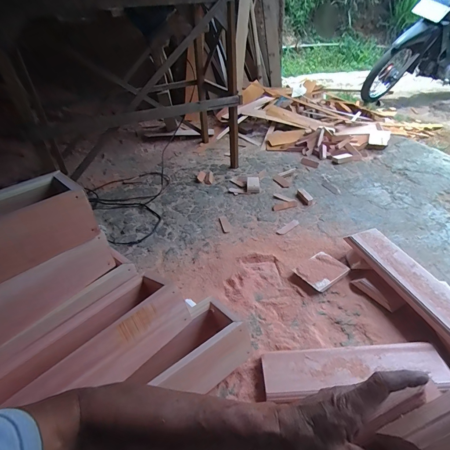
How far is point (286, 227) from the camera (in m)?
1.157
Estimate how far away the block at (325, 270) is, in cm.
93.0
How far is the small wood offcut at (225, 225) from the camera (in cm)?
119.8
